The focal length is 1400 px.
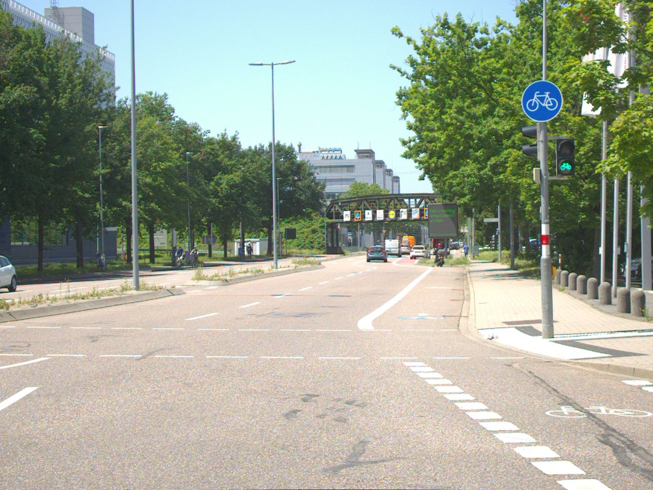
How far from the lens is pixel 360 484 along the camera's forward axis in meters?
8.64

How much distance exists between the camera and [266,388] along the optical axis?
1400cm

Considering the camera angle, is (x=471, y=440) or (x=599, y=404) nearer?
(x=471, y=440)

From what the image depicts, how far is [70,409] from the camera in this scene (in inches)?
485

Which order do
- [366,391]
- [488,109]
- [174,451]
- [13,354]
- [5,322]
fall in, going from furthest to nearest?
[488,109] → [5,322] → [13,354] → [366,391] → [174,451]

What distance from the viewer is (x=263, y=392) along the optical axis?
13710mm

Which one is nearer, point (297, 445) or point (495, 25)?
point (297, 445)

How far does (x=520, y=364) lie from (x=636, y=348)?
2298 mm

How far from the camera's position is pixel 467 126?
5157cm

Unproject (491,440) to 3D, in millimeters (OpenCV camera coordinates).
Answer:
(1228, 1449, 10427)

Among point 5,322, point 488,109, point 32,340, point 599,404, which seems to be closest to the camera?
point 599,404

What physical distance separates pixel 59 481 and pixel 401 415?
4090mm

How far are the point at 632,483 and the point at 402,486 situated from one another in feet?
4.59

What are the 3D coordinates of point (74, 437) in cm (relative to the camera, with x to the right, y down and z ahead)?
(-191, 145, 1061)

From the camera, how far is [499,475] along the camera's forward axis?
8833 millimetres

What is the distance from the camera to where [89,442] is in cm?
1033

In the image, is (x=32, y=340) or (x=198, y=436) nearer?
(x=198, y=436)

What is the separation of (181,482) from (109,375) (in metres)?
6.77

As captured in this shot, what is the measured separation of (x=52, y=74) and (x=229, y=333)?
195ft

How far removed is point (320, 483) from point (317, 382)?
6046 mm

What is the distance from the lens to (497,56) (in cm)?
5164

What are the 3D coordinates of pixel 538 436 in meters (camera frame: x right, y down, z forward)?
(1.62, 1.45, 10.68)

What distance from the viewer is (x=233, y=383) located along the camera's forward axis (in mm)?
14556
